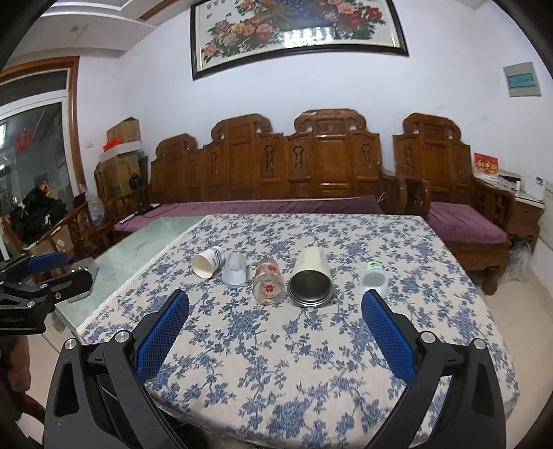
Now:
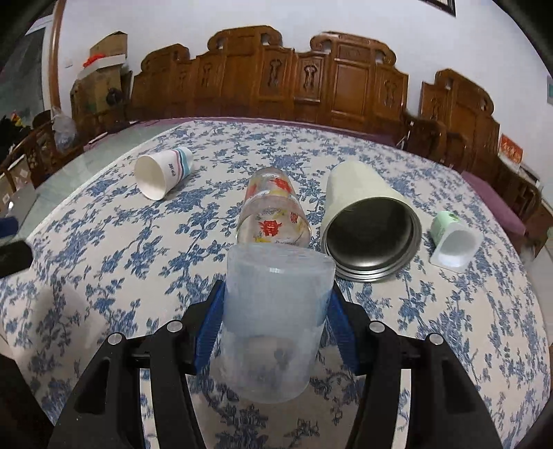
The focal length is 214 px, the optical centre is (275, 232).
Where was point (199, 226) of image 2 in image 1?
[234, 291]
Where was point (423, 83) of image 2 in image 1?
[393, 136]
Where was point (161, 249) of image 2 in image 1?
[216, 302]
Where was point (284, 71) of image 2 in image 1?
[277, 155]
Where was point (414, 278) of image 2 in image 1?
[345, 303]
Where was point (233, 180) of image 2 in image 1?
[248, 264]
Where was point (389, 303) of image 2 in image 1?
[326, 315]
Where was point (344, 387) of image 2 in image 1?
[300, 348]
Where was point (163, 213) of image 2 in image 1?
[212, 285]
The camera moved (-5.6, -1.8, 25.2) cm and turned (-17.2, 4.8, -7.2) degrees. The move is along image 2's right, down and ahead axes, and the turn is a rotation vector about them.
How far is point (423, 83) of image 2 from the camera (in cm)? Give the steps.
Same point in image 1: (393, 136)
Lens distortion: too large to triangulate
Depth ≈ 81.0 cm
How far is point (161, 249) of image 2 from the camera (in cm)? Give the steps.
Same point in image 1: (216, 302)
Lens distortion: too large to triangulate
Depth ≈ 21.0 cm
